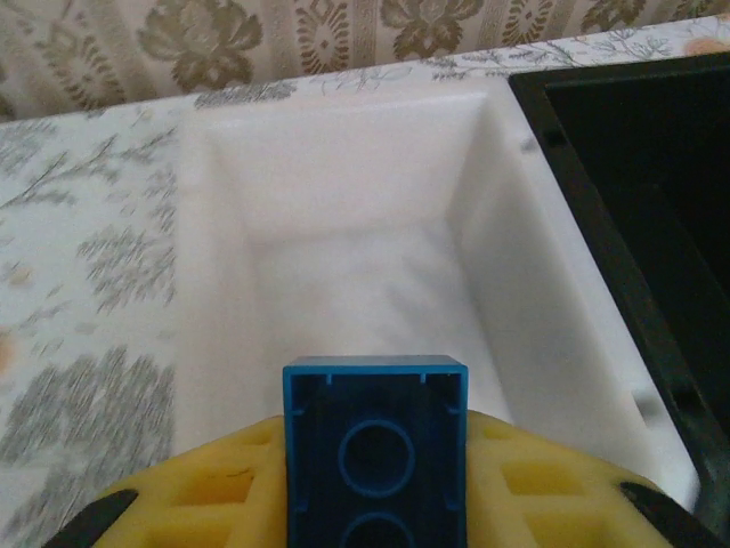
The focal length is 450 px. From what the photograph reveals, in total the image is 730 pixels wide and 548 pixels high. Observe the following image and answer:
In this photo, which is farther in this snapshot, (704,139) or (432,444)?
(704,139)

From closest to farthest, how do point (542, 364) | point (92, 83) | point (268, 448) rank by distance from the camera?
point (268, 448)
point (542, 364)
point (92, 83)

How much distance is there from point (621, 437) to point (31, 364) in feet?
0.733

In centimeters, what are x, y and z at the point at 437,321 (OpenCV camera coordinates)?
(3.1, 2.1, 20.2)

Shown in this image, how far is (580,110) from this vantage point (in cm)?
17.7

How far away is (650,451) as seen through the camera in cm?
10.8

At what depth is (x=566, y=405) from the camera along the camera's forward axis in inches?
5.48

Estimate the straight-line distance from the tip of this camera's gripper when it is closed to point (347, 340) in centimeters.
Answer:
10.4

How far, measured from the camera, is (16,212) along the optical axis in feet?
0.733

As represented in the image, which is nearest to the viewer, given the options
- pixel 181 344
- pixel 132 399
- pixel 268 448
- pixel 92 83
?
pixel 268 448

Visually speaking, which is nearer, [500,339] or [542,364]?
[542,364]

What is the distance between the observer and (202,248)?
0.429ft

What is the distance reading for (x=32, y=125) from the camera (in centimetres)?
25.1

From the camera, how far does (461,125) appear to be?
171 mm

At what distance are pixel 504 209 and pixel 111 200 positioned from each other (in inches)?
7.71

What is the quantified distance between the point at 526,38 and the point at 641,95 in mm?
168

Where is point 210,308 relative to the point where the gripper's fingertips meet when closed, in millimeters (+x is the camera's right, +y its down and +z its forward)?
(-46, -25, 30)

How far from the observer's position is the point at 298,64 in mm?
285

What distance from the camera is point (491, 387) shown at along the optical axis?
18.9 cm

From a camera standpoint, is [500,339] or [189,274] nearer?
[189,274]

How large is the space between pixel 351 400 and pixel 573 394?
0.087 meters

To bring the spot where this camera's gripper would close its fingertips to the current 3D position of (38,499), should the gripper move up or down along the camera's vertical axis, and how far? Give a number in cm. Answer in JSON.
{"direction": "down", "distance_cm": 5.0}

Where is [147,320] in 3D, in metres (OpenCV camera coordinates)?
(-0.100, 0.021, 0.200)

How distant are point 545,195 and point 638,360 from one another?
56mm

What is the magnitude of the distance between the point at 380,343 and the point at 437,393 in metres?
0.118

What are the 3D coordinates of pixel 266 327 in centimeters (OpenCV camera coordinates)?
(-4.6, 2.3, 19.8)

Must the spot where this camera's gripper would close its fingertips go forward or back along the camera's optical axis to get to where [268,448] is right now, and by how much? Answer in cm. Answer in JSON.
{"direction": "back", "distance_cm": 1.7}
